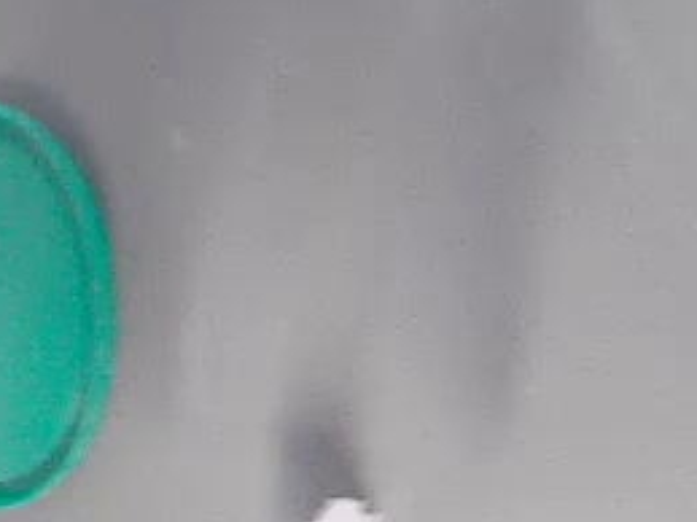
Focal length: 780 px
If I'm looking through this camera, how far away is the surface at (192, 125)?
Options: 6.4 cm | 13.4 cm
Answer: 13.4 cm
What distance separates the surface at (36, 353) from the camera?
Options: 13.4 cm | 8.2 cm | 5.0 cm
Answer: 13.4 cm
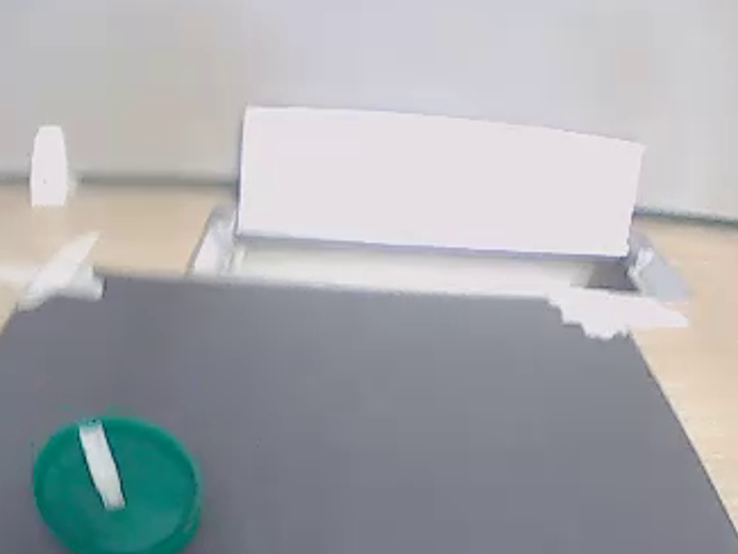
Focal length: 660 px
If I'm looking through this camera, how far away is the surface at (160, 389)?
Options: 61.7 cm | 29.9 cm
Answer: 29.9 cm
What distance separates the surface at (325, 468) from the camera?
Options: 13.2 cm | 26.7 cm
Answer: 26.7 cm
